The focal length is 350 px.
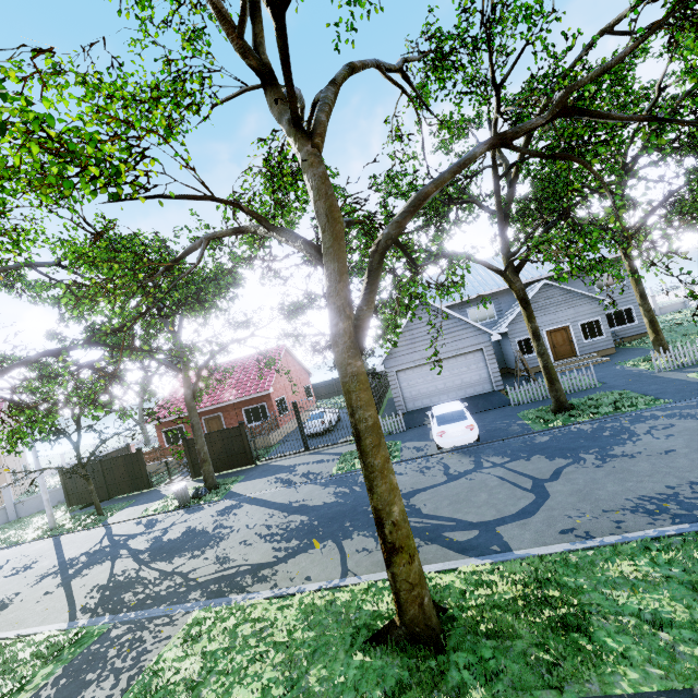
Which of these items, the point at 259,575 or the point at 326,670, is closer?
the point at 326,670

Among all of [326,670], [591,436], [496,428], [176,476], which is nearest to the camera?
[326,670]

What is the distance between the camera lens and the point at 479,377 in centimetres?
1948

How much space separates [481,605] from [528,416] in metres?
10.9

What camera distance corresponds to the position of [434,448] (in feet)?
47.9

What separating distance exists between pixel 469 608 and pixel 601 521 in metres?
3.56

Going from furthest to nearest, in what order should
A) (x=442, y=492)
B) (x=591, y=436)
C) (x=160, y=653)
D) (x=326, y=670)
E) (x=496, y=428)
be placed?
(x=496, y=428), (x=591, y=436), (x=442, y=492), (x=160, y=653), (x=326, y=670)

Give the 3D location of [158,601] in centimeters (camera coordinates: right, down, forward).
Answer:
(-486, 644, 891)

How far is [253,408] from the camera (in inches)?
1017

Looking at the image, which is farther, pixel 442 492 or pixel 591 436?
pixel 591 436

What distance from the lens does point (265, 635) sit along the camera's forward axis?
21.6 feet

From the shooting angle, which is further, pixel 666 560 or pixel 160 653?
pixel 160 653

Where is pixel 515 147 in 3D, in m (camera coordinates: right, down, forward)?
(2.61, -3.15, 5.47)

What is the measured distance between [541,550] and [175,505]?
15979 millimetres

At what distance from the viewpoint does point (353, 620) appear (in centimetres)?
635

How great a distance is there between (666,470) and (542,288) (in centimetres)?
1722

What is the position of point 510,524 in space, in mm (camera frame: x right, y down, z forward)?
(3716, 4016, 8008)

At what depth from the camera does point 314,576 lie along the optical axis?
812 centimetres

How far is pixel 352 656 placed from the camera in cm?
557

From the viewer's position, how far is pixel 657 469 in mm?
8562

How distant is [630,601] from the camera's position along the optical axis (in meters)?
5.19

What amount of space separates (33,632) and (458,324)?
19.7 m

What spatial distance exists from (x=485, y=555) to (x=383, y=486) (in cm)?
362
